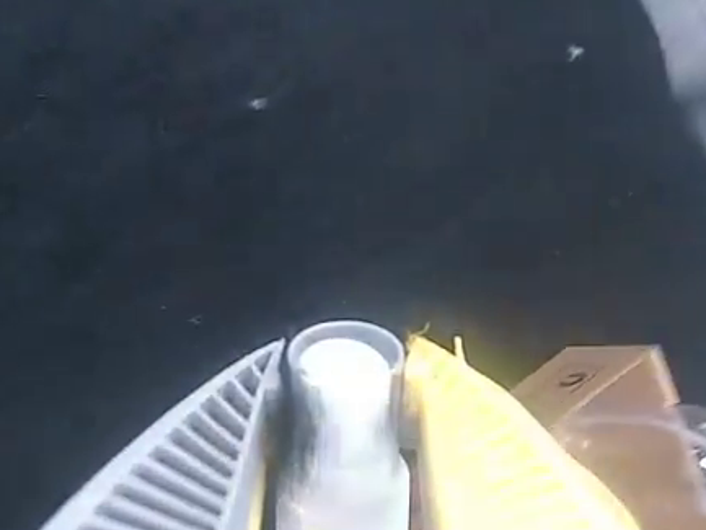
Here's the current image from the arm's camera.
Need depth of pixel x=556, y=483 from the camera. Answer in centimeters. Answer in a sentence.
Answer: In this image, the depth of pixel x=556, y=483 is roughly 9.0 centimeters.
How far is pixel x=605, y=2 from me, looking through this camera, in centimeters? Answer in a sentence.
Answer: The distance from the camera to pixel x=605, y=2 is 38.9 centimeters.
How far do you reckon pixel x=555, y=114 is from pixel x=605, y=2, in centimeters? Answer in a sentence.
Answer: From pixel x=555, y=114 to pixel x=605, y=2 it is 7.9 centimeters.
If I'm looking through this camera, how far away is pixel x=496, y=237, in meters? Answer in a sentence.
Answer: From the lens, pixel x=496, y=237 is about 0.337 meters away.
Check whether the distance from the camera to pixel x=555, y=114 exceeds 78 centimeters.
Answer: No.
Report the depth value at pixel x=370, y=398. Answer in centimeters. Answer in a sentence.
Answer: The estimated depth of pixel x=370, y=398 from the camera is 11.1 centimeters.
